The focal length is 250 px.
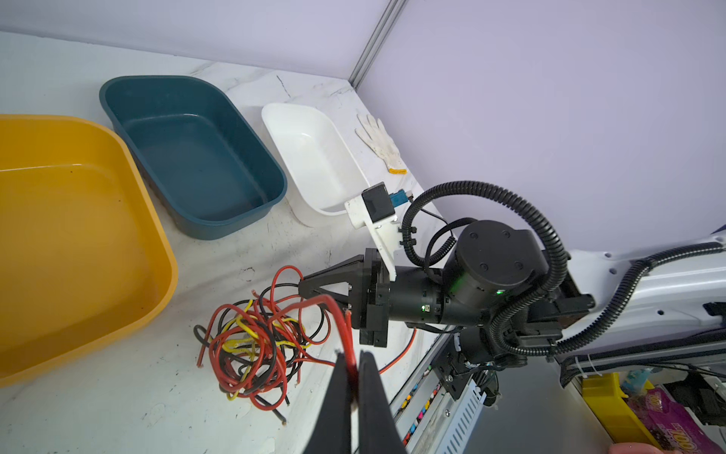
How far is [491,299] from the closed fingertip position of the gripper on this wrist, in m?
0.17

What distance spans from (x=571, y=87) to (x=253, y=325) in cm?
73.1

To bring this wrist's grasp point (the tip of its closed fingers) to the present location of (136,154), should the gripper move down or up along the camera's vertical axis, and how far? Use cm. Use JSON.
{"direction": "up", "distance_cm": 12.8}

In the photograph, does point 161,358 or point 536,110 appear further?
point 536,110

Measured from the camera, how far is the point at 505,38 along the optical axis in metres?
0.60

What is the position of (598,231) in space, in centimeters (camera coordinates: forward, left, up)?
(57.9, -54.8, -1.6)

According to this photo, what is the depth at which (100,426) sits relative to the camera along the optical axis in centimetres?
23.4

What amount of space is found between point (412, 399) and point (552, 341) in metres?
0.25

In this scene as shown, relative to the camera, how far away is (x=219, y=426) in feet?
0.91

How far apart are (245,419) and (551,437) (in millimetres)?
625

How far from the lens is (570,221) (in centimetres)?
60.8

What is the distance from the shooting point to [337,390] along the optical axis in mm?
74

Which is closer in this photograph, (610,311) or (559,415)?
(610,311)

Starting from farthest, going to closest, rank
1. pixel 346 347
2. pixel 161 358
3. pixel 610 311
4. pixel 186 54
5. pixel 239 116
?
pixel 186 54 → pixel 239 116 → pixel 161 358 → pixel 610 311 → pixel 346 347

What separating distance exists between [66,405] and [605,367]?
971 mm

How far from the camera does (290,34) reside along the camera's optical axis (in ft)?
2.09

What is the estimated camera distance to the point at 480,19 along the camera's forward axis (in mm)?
619

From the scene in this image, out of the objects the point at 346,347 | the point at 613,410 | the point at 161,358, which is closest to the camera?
the point at 346,347

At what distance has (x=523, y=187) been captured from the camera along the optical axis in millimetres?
653

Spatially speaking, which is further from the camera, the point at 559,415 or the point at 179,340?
the point at 559,415

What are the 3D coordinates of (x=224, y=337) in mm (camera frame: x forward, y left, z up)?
(251, 130, -105)

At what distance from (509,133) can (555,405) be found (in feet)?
2.01

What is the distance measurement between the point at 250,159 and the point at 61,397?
0.34m

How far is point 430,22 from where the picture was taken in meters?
0.70

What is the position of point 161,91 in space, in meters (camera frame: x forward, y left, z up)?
(0.390, 0.298, 0.189)

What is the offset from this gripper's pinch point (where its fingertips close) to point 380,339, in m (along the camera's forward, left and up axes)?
(0.155, -0.024, -0.055)

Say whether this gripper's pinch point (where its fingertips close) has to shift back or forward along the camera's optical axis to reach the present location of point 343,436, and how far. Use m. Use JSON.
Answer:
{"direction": "back", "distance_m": 0.034}
